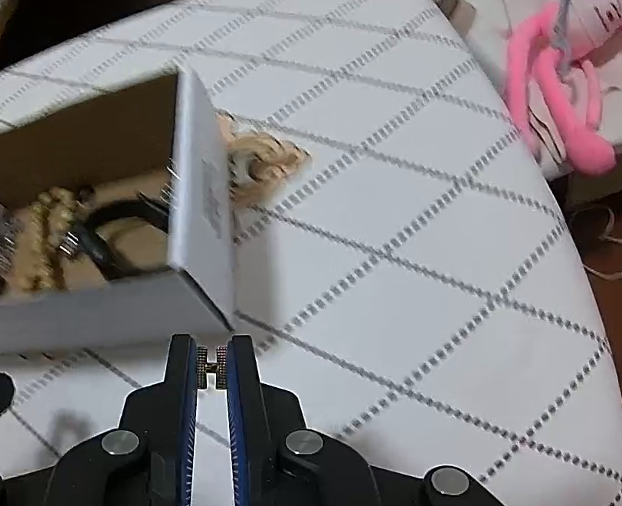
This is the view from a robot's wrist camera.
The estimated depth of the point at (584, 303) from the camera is 0.206 meters.
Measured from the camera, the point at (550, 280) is 0.214 meters away.
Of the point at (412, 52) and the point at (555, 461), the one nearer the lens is the point at (555, 461).
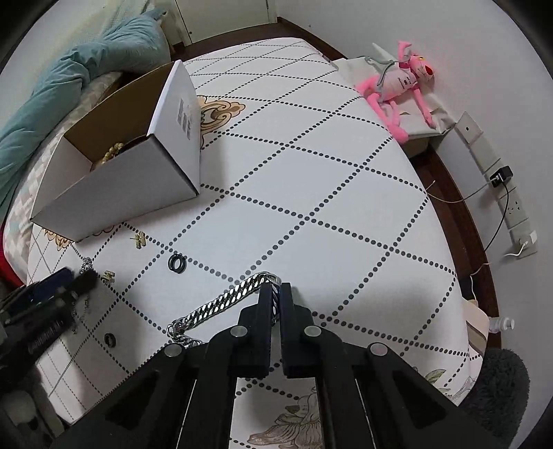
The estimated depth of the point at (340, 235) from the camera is 0.138 meters.
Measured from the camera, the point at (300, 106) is 0.183 meters away.
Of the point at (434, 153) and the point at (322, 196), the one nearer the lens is the point at (322, 196).
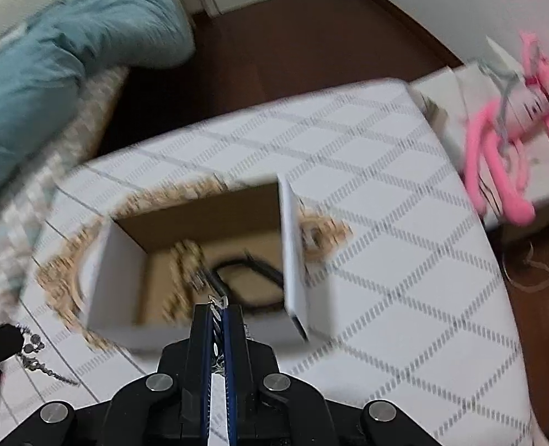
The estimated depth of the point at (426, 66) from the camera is 1.130 meters.
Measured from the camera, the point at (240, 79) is 1.369 meters away.
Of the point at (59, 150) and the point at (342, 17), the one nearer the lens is the point at (59, 150).
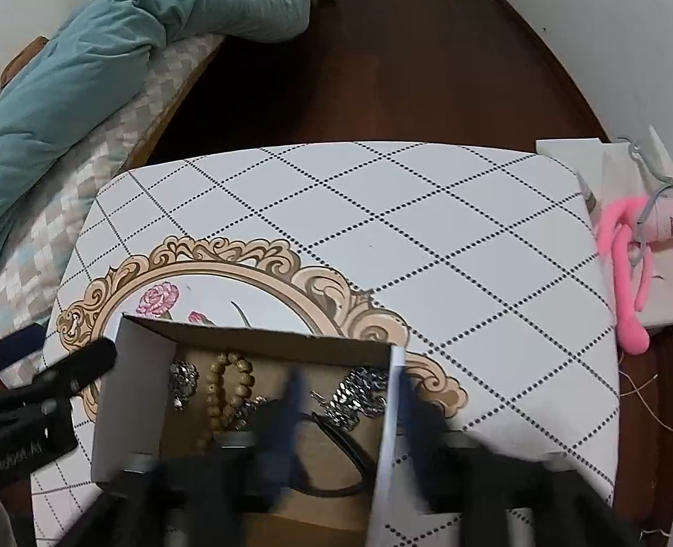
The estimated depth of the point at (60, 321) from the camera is 0.287 meters.
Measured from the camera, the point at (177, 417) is 0.222 meters away.
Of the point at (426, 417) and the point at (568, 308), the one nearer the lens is the point at (426, 417).
